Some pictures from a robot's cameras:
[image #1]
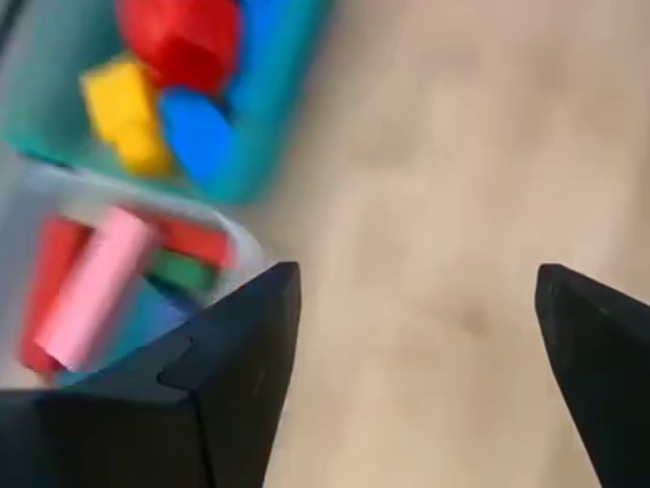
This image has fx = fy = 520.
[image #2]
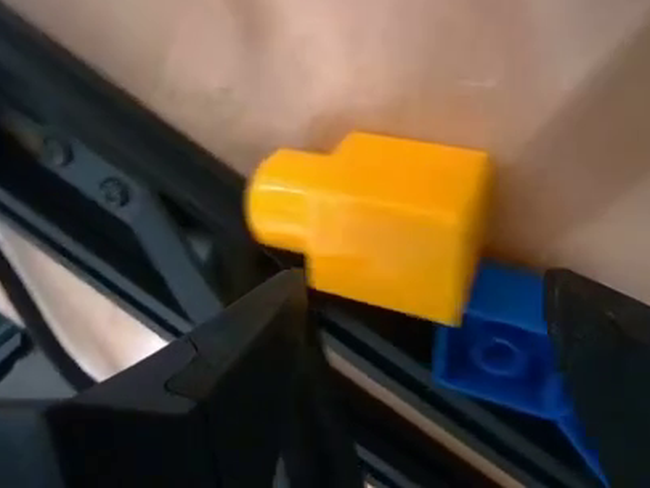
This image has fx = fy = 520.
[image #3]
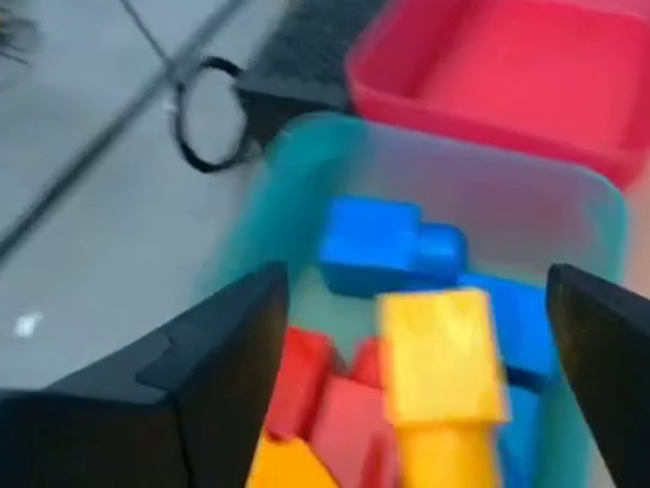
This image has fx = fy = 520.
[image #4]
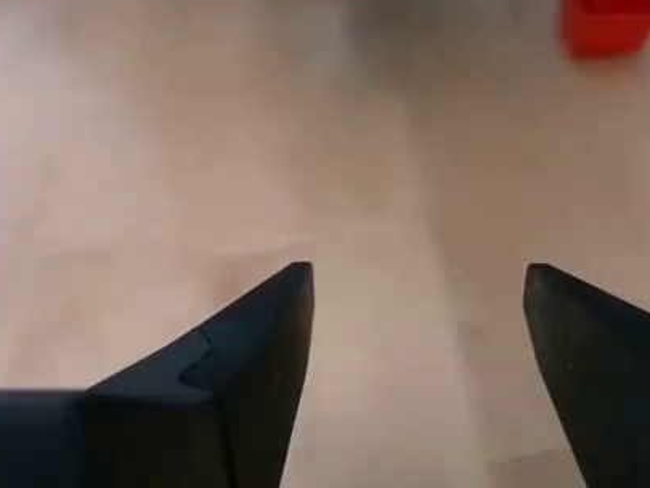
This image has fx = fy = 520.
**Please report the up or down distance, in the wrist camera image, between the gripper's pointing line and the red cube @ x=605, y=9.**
up: 5.8 centimetres

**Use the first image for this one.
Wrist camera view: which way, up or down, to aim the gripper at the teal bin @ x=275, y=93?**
up

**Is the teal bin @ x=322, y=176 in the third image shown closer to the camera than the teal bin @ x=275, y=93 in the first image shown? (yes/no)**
yes

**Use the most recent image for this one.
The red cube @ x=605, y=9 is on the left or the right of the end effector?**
right

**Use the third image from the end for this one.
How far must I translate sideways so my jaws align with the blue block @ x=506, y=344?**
right: 2.5 centimetres

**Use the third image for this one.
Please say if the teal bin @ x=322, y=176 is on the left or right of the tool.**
left

